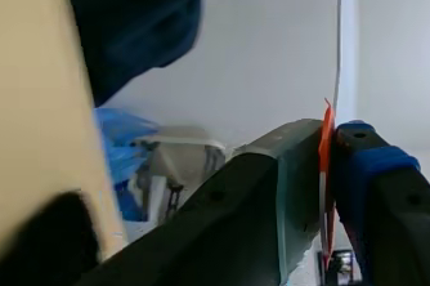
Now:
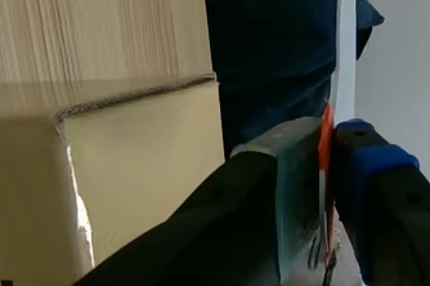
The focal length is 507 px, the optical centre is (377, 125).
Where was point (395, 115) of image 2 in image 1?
[280, 33]
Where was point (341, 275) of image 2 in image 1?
hidden
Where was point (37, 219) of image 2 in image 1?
out of view
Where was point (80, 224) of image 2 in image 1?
out of view
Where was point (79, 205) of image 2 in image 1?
out of view
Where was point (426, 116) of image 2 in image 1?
[311, 33]
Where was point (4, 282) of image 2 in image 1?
out of view
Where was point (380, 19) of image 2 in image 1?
out of view
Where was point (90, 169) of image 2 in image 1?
out of view
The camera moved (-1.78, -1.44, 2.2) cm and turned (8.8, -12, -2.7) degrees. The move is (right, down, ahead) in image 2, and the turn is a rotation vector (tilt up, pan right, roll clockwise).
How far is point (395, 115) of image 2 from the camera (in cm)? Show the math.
Same point in image 1: (280, 33)
Lens distortion: small
With the camera's turn undone = (280, 33) rotated by (-8.8, 12, 2.7) degrees = (391, 111)
Parallax in x = 391 − 395 = -4 px, too small to triangulate
Estimated depth ≈ 156.9 cm
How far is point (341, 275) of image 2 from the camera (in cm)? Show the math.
Same point in image 1: hidden, so can't triangulate
Estimated depth ≈ 248.4 cm
